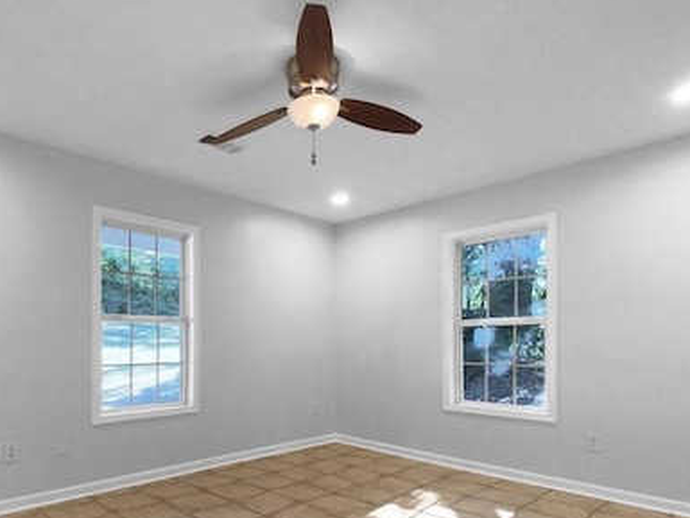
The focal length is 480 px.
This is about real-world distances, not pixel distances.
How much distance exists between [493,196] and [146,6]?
3.43 m

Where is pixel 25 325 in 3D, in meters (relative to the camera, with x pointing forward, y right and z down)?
(3.03, -2.26, 0.46)

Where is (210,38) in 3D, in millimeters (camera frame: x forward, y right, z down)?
(2347, -662, -1041)

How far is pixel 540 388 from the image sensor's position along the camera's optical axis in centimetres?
437

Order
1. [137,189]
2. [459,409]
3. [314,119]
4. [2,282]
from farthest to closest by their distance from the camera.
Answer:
[459,409] > [137,189] > [2,282] > [314,119]

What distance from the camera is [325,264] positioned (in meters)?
5.65

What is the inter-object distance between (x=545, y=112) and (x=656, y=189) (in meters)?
1.20

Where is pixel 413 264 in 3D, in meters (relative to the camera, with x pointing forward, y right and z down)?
(5.11, 0.65, 0.09)

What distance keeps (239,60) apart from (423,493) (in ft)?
10.7

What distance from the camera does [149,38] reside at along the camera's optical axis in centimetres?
231

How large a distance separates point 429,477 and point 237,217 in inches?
117

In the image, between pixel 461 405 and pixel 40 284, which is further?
pixel 461 405

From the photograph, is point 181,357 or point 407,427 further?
point 407,427

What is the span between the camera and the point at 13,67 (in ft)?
7.93

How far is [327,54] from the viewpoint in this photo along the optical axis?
2108mm

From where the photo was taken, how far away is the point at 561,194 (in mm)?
4340

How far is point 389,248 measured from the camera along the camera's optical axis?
17.4ft

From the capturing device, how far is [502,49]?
2.67 metres

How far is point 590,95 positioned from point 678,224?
1.30 metres

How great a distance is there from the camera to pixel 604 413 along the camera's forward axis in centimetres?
391

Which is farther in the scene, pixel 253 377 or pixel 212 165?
pixel 253 377

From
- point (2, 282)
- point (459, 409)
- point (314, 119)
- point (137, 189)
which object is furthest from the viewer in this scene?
point (459, 409)

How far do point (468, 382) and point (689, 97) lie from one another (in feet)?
8.87
